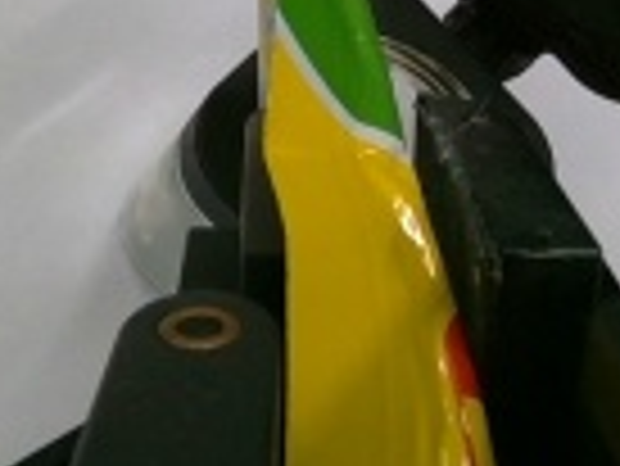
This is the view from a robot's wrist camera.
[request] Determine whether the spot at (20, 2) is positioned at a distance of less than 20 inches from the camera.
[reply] Yes.
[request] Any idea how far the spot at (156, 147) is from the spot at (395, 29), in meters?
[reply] 0.090 meters.
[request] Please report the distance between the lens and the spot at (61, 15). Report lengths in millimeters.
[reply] 284 millimeters.
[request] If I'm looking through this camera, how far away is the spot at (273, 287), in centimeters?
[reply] 9.1 centimeters.
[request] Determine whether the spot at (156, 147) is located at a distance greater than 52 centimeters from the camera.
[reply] No.
